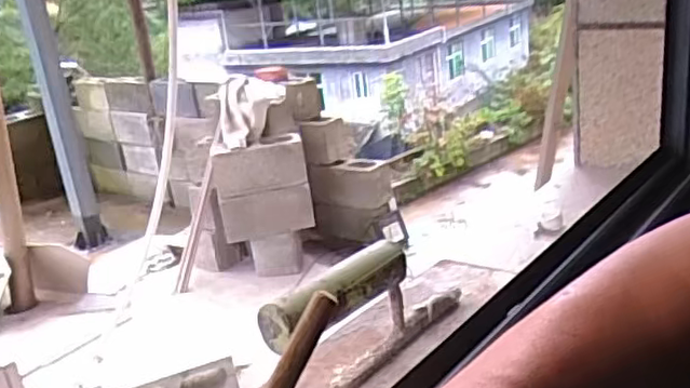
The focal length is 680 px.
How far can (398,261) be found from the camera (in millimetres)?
463

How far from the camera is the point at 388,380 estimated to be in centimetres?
45.8

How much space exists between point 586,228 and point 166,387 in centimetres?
209.3

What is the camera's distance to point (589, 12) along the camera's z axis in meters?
0.78

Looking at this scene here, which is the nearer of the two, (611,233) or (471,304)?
(471,304)

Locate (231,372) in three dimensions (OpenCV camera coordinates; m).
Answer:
(-0.403, 0.635, 2.443)

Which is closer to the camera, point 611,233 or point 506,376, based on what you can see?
point 506,376

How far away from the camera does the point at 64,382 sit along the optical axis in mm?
2592

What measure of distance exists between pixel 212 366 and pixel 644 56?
201.2 centimetres

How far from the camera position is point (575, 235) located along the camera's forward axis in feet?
1.86

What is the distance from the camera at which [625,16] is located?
29.29 inches

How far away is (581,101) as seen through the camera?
81.3 cm

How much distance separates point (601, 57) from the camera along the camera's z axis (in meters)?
0.78

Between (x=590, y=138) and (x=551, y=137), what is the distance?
0.19m

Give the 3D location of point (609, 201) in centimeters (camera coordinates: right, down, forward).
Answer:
(24.9, 0.7, 63.3)

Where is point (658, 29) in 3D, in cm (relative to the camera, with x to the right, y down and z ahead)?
(34.0, -17.8, 72.8)

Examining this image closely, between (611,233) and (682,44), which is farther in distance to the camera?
(682,44)

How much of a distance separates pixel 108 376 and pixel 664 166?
2.42 metres

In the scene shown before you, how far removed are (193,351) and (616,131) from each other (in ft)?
7.03

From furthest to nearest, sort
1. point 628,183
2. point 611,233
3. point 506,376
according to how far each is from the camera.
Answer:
1. point 628,183
2. point 611,233
3. point 506,376

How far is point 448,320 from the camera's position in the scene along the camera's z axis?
516 millimetres

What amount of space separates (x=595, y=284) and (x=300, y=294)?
0.18 m

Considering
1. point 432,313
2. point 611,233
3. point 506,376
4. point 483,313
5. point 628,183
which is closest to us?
point 506,376
